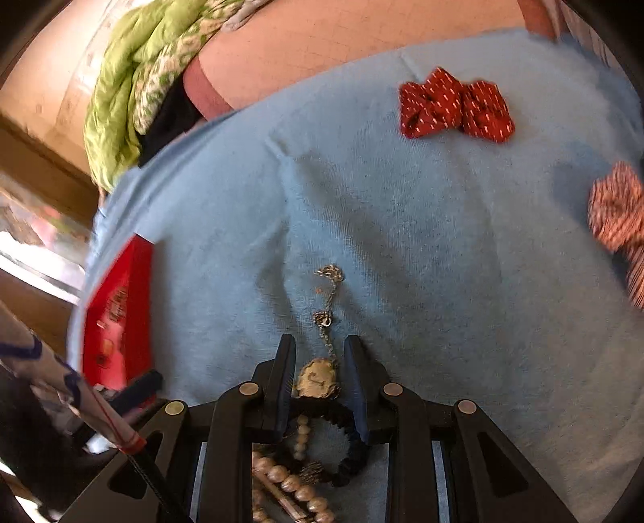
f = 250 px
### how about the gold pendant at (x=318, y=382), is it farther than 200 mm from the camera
nope

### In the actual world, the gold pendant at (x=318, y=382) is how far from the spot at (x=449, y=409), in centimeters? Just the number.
7.6

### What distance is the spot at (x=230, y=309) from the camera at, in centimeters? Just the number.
18.2

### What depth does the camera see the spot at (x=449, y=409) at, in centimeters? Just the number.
6.9

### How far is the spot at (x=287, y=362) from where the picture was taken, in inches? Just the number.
3.8

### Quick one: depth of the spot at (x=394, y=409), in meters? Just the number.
0.070

